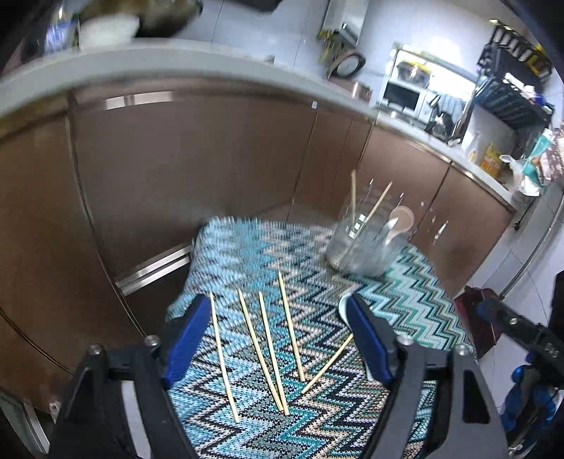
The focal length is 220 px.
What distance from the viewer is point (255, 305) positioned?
32.0 cm

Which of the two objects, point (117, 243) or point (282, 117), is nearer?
point (117, 243)

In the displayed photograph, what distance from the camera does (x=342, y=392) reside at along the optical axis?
230 millimetres

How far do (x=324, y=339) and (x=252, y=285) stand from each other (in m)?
0.144

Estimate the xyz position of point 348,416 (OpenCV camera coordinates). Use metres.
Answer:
(0.091, 0.235, 0.202)

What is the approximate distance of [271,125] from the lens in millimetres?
427

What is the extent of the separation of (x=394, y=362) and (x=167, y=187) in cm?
37.0

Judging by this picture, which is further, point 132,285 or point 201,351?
point 132,285

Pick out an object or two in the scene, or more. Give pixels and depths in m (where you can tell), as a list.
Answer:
- clear holder [359, 243]
- zigzag-patterned cloth [317, 416]: 0.201 m
- white counter [176, 63]

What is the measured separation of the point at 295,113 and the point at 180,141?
0.974 ft

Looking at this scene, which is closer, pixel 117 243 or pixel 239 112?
pixel 117 243

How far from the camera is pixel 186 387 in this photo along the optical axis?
0.198 meters

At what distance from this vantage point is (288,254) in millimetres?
424

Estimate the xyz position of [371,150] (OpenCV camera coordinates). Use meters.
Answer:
(0.483, -0.457, 1.000)

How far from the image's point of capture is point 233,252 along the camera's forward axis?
398 mm

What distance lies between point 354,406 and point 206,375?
20.0cm

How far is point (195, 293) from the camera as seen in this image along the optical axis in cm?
31.2

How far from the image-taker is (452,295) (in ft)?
3.108
